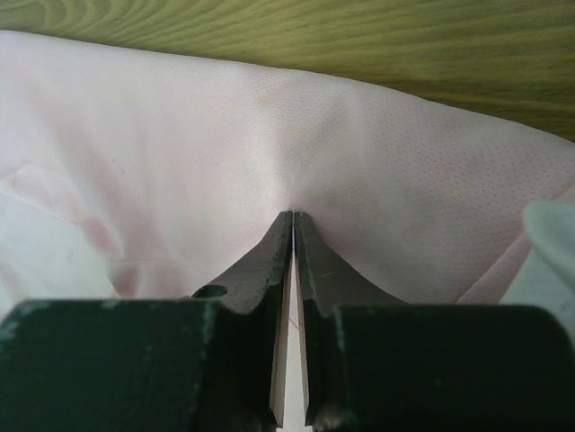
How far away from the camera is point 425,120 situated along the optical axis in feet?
0.427

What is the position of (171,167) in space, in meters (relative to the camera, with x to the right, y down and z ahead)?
(-0.074, -0.031, 0.216)

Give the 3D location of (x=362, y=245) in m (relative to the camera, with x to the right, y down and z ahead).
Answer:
(0.031, 0.012, 0.156)

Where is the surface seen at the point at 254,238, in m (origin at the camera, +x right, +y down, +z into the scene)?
(-0.020, 0.011, 0.192)

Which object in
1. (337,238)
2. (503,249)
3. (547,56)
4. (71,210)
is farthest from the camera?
(71,210)

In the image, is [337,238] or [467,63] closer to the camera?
[467,63]

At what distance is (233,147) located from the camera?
0.185 metres

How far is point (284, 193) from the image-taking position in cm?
17.3

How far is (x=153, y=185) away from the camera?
0.230 m

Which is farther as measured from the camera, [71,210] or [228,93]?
[71,210]

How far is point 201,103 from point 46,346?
0.553 feet

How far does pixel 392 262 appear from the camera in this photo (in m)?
0.151

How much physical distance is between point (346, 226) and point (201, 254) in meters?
0.105

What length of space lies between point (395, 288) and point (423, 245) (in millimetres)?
24

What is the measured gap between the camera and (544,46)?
0.102 m

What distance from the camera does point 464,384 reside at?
32 mm

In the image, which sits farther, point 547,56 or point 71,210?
point 71,210

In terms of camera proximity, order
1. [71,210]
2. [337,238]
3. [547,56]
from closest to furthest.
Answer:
[547,56], [337,238], [71,210]

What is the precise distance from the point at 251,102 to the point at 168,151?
7.3cm

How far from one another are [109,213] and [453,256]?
0.783 ft

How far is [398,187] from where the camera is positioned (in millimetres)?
143

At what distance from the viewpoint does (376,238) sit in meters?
0.152

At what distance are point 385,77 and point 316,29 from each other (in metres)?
0.035
